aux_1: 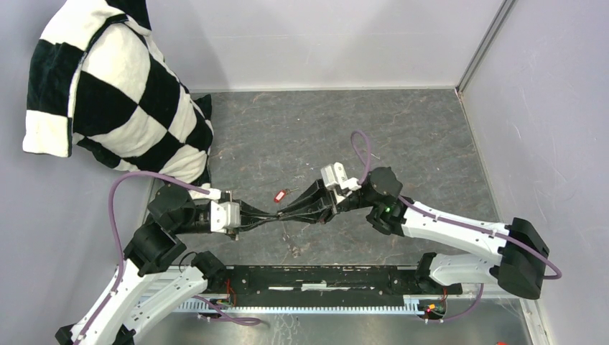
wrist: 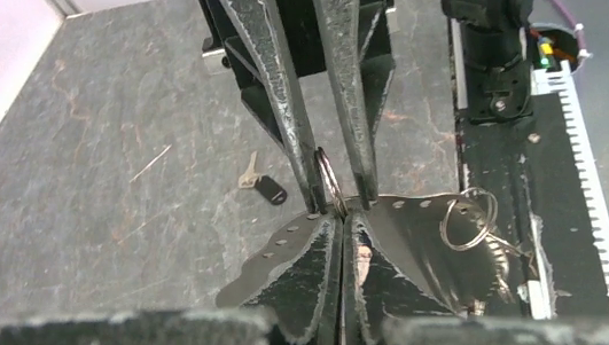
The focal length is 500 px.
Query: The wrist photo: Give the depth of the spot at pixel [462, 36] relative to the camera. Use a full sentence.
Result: From the lens, the spot at pixel [462, 36] is about 55.6 cm away.
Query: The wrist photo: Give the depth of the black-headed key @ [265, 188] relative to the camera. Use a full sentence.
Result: Measured from the camera, the black-headed key @ [265, 188] is 57.8 cm away.
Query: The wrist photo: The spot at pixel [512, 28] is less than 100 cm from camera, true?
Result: yes
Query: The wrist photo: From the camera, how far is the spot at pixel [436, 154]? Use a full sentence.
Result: Judging by eye, the spot at pixel [436, 154] is 53.3 cm from the camera.
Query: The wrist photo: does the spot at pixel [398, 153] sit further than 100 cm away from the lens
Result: no
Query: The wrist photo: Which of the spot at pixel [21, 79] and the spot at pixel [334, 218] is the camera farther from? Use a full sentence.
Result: Seen from the camera, of the spot at pixel [21, 79] and the spot at pixel [334, 218] the further one is the spot at pixel [21, 79].
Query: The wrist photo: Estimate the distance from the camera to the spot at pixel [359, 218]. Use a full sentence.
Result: The picture puts the spot at pixel [359, 218] at a depth of 13.4 cm.
